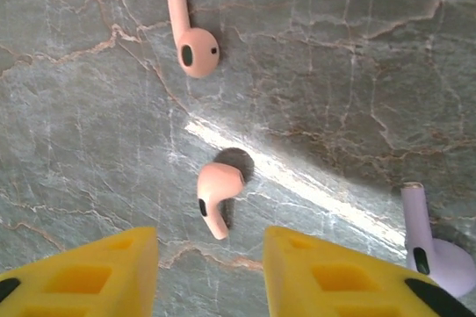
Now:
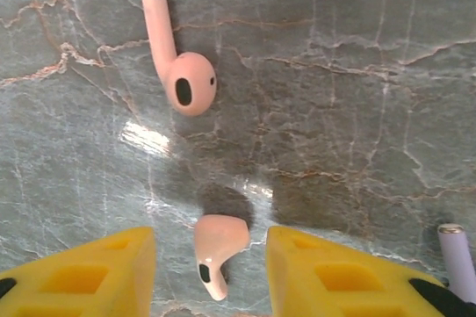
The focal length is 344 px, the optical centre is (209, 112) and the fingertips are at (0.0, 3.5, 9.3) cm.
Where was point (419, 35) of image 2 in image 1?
[379, 13]
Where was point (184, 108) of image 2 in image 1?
[188, 69]
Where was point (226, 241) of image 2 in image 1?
[223, 184]
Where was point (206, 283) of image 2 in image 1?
[205, 217]
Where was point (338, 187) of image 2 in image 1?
[318, 145]
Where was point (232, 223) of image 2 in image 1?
[230, 172]
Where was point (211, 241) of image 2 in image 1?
[211, 183]
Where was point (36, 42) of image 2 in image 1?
[96, 24]
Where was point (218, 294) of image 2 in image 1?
[217, 232]
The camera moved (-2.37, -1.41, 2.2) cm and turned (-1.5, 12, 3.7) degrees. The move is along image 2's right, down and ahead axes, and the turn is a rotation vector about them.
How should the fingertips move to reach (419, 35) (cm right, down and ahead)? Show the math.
Same point in image 1: (379, 13)
Lens distortion: small
Without the rotation = (379, 13) rotated by (1.5, -12, -3.7) degrees = (291, 3)
Disparity in x = 291 − 419 = -128 px
Pixels from centre = 291 − 209 = 82 px
Depth = (focal length × move right − pixels from centre × move ahead) / disparity = (344 × (-2.37) − 82 × 2.2) / (-128) = (-815.28 − 180.4) / (-128) = -995.68 / (-128) = 7.8 cm
Right of the camera = (x − centre x) × depth / focal length = (419 − 209) × 7.8 / 344 = 4.8 cm
Down from the camera = (y − centre y) × depth / focal length = (35 − 112) × 7.8 / 344 = -1.7 cm
Offset = (right, down, depth) − fingertips = (4.8, -1.7, 7.8) − (0.0, 3.5, 9.3) = (4.8, -5.2, -1.5) cm
Between the fingers? no
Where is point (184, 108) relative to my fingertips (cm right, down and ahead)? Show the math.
Same point in image 1: (188, 69)
Lens distortion: small
Without the rotation = (188, 69) rotated by (1.5, -12, -3.7) degrees = (110, 62)
Disparity in x = 110 − 184 = -74 px
Pixels from centre = 110 − 209 = -99 px
Depth = (focal length × move right − pixels from centre × move ahead) / disparity = (344 × (-2.37) − (-99) × 2.2) / (-74) = (-815.28 − (-217.8)) / (-74) = -597.48 / (-74) = 8.1 cm
Right of the camera = (x − centre x) × depth / focal length = (184 − 209) × 8.1 / 344 = -0.6 cm
Down from the camera = (y − centre y) × depth / focal length = (108 − 112) × 8.1 / 344 = -0.1 cm
Offset = (right, down, depth) − fingertips = (-0.6, -0.1, 8.1) − (0.0, 3.5, 9.3) = (-0.6, -3.6, -1.2) cm
Between the fingers? no
